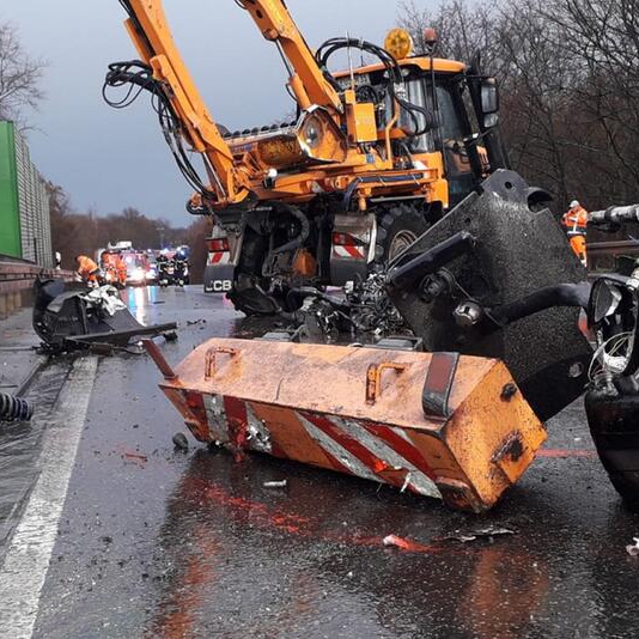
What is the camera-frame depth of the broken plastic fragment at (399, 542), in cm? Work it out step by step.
Opposite edges: (381, 539), (421, 548)
True size across the view: about 13.9 cm
Apparent size = sqrt((421 - 381)^2 + (548 - 539)^2) = 41 px
Focal length: about 810 px
Distance = focal length * true size / apparent size = 810 * 13.9 / 41 = 274.6 cm
